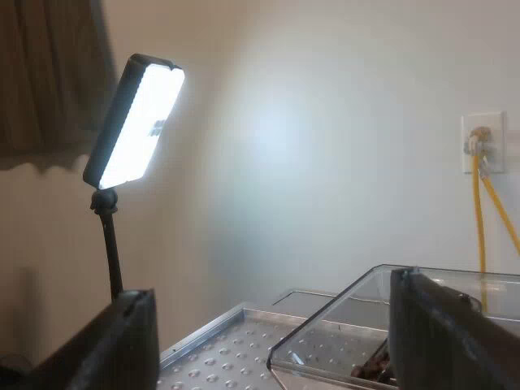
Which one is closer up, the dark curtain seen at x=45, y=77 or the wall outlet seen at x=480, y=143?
The wall outlet
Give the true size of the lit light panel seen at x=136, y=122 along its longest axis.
11.6 inches
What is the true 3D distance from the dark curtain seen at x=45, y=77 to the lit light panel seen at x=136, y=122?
35.1 inches
